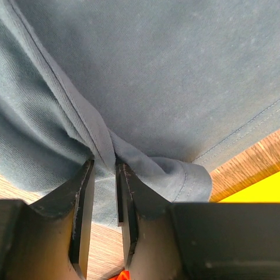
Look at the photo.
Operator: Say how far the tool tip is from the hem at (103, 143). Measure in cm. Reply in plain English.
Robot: It's 2 centimeters.
